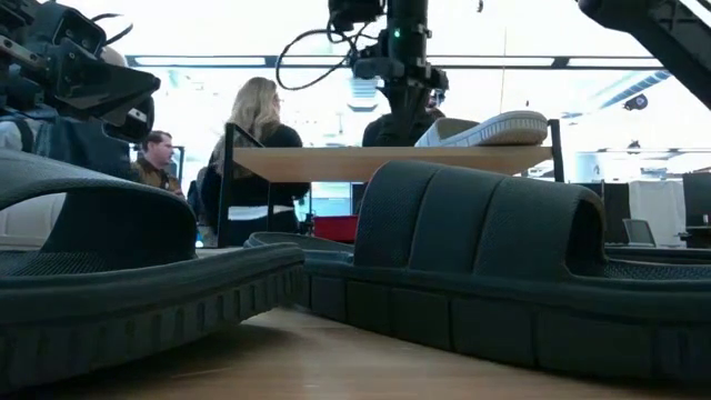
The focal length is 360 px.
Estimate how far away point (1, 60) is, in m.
0.303
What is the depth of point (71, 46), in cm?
33.7
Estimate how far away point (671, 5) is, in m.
0.395
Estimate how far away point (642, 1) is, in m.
0.395
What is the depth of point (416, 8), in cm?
46.9
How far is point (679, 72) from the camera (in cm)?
41.2
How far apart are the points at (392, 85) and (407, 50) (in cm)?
4.7
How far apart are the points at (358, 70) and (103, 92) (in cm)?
26.8
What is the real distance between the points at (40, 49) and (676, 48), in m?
0.642
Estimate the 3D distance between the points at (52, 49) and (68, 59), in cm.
1.4
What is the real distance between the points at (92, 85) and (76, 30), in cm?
8.3
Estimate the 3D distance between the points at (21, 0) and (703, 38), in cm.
72.1
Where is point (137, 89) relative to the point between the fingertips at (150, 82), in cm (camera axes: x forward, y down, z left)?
-0.3, 0.7, 1.1
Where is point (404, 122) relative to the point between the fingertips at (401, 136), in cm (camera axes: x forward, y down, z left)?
-1.8, -1.6, -0.2
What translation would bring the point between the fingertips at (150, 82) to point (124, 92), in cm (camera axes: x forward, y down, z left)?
-0.5, 1.1, 2.1
